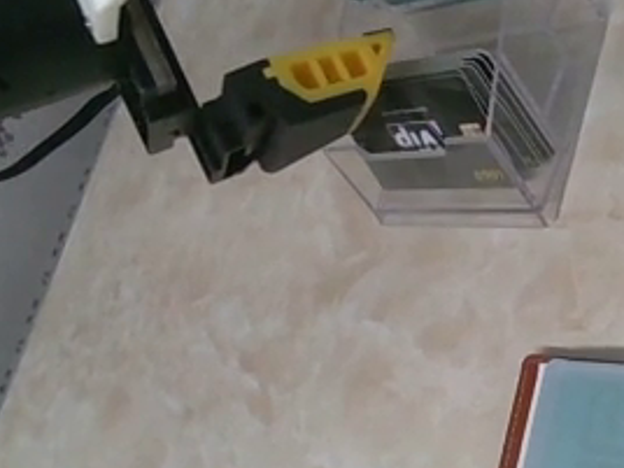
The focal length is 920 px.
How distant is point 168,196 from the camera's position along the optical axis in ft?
2.036

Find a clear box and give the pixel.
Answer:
(471, 117)

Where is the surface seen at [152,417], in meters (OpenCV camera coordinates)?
(-0.087, 0.103, 0.532)

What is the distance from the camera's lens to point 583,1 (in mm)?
375

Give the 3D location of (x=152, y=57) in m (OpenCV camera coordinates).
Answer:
(-0.051, -0.058, 0.317)

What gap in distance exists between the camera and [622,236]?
0.324m

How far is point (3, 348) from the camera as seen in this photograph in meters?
0.793

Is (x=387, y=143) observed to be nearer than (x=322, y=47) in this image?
No

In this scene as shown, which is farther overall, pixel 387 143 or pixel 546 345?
pixel 387 143

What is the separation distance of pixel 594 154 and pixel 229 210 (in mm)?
258

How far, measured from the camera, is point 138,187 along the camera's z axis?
66.0 centimetres

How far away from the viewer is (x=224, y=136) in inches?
13.05

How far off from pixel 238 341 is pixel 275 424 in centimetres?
6.4

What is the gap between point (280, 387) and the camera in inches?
17.78

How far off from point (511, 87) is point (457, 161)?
0.049m

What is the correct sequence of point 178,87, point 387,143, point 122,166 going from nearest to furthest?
point 178,87 < point 387,143 < point 122,166

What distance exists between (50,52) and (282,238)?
0.669 feet

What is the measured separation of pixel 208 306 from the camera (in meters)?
0.531
